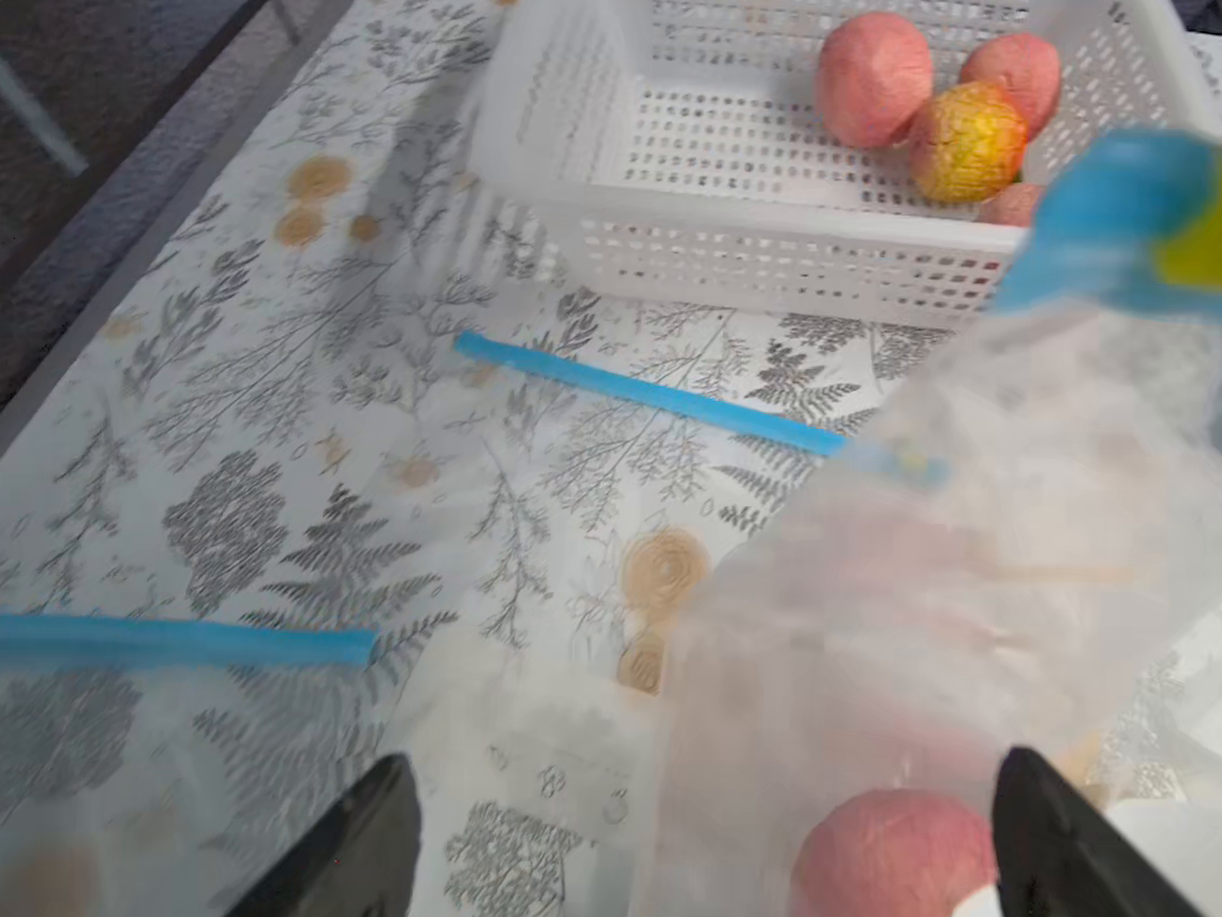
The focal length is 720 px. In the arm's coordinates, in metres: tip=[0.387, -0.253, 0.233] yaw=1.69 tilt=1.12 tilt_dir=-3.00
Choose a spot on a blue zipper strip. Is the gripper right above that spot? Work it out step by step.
Blue zipper strip: at (726, 415)
Going straight down, the gripper lands at: (720, 897)
Offset right in the image: about 0.008 m
Offset up in the image: about 0.192 m
Image right, in the arm's axes = (cos(yaw), sin(yaw)) = (cos(1.69), sin(1.69)) = (-0.119, 0.993)
Image up, in the arm's axes = (-sin(yaw), cos(yaw)) = (-0.993, -0.119)
Move = offset right * image right + offset up * image up = 0.008 * (-0.119, 0.993) + 0.192 * (-0.993, -0.119) = (-0.192, -0.015) m
Target = tip + move = (0.387, -0.253) + (-0.192, -0.015) = (0.195, -0.268) m
Length of the move = sqrt((-0.192)^2 + (-0.015)^2) = 0.193 m
Lined up (within 0.02 m)? 0.193 >= 0.02, so no
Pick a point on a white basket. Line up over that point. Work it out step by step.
White basket: at (647, 129)
Going straight down, the gripper lands at: (720, 897)
Offset right in the image: about -0.040 m
Offset up in the image: about 0.406 m
Image right, in the arm's axes = (cos(yaw), sin(yaw)) = (cos(1.69), sin(1.69)) = (-0.119, 0.993)
Image up, in the arm's axes = (-sin(yaw), cos(yaw)) = (-0.993, -0.119)
Move = offset right * image right + offset up * image up = -0.040 * (-0.119, 0.993) + 0.406 * (-0.993, -0.119) = (-0.398, -0.088) m
Target = tip + move = (0.387, -0.253) + (-0.398, -0.088) = (-0.011, -0.341) m
Length of the move = sqrt((-0.398)^2 + (-0.088)^2) = 0.408 m
Lined up before the move (within 0.02 m)? 0.408 >= 0.02, so no
